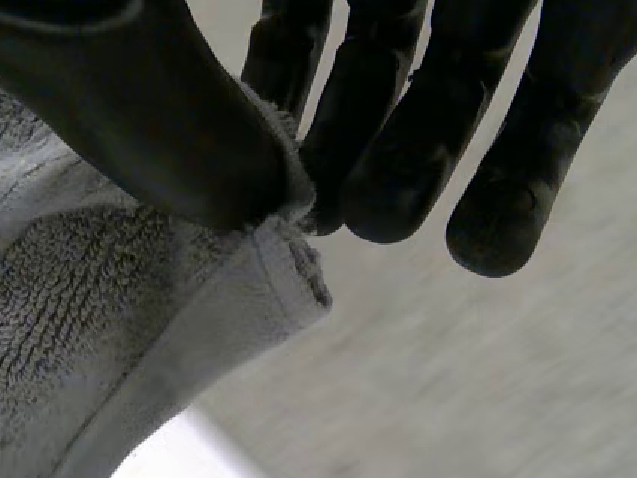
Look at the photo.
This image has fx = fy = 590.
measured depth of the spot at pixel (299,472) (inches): 22.6
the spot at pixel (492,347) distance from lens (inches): 20.7
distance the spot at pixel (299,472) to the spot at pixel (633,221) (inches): 15.1
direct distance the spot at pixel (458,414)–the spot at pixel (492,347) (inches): 2.7
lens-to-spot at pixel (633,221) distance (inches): 19.6
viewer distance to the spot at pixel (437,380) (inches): 21.2
